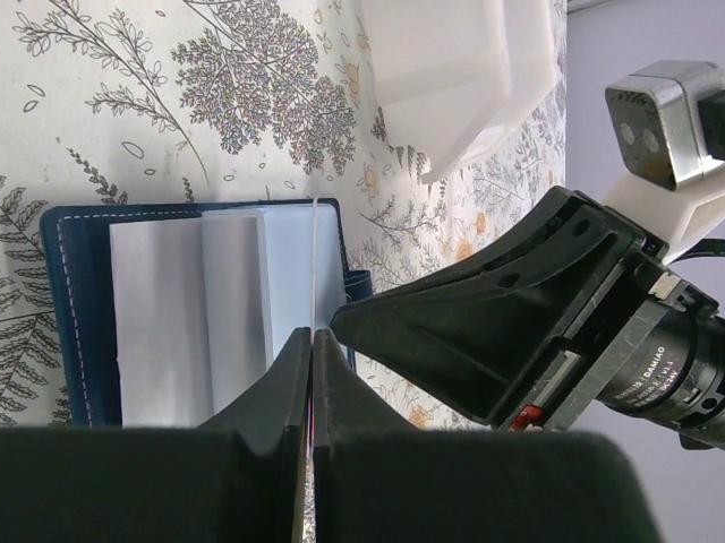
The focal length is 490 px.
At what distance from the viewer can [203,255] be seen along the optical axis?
0.18 m

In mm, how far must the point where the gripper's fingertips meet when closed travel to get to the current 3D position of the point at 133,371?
63

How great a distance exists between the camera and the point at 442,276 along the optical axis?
0.23 meters

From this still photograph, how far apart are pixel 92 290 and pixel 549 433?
0.15 metres

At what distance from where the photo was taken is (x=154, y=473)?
3.0cm

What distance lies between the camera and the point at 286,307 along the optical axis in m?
0.20

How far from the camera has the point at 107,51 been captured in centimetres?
15.5

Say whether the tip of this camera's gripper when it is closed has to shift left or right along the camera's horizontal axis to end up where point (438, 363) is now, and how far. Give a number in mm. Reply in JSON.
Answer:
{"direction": "right", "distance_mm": 49}

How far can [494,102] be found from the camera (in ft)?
0.83

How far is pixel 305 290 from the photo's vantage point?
0.21m

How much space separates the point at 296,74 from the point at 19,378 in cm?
17.7

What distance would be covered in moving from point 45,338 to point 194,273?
5.4cm

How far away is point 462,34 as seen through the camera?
0.25 metres

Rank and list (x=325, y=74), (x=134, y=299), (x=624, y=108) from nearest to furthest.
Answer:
(x=134, y=299)
(x=624, y=108)
(x=325, y=74)

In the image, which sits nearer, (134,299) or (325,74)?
(134,299)

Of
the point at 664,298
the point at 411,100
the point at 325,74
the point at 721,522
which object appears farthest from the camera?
the point at 721,522

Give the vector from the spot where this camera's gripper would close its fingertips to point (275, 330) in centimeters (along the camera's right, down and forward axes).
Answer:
(-2.1, 0.4, 4.9)

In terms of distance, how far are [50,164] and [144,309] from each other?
0.176ft

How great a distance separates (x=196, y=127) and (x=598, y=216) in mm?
156

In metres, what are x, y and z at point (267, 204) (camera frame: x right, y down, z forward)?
(-0.042, -0.030, 0.213)

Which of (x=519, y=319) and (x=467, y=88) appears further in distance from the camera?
(x=467, y=88)

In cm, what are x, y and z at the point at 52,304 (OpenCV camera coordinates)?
(-9.4, 1.0, 13.9)

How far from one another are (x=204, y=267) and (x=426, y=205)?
20.7 centimetres

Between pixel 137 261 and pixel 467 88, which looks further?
pixel 467 88

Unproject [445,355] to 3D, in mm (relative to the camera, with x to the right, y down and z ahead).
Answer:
(36, 37, 218)

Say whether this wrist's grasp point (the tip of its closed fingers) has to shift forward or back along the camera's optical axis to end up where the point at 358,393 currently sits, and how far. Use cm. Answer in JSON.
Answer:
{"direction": "back", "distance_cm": 5.5}

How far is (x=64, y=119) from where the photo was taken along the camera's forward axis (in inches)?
5.62
